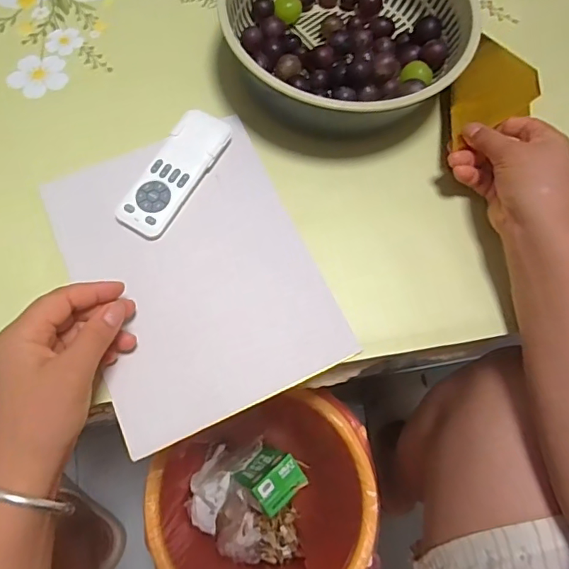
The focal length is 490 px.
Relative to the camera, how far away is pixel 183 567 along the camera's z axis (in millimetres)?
587

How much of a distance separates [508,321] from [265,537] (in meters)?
0.448

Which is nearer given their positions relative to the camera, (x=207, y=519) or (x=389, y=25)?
(x=389, y=25)

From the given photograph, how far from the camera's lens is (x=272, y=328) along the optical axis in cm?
40.2

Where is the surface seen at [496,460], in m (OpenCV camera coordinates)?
(0.162, 0.134, 0.409)

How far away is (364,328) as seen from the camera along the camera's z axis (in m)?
0.446

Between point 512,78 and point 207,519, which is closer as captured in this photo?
point 512,78

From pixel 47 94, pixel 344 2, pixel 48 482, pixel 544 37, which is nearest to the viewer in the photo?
pixel 48 482

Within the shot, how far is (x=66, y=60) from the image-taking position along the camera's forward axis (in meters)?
0.465

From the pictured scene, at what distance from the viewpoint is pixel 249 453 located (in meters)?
0.707

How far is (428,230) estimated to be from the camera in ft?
1.476

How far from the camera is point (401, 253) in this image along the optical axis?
1.492 feet

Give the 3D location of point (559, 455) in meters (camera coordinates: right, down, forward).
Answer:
(0.187, 0.115, 0.366)

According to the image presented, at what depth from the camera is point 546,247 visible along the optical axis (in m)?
0.365

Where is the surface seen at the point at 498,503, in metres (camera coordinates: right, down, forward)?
(0.161, 0.164, 0.406)

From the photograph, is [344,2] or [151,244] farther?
[344,2]

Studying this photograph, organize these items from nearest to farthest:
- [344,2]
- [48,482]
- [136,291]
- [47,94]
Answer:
[48,482], [136,291], [47,94], [344,2]

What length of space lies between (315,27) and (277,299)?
0.292 m

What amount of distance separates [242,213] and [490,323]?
0.223 meters

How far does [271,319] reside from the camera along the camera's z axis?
15.88 inches

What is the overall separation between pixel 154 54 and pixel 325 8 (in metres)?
0.188

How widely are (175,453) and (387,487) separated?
0.349m

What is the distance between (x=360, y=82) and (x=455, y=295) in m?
0.208
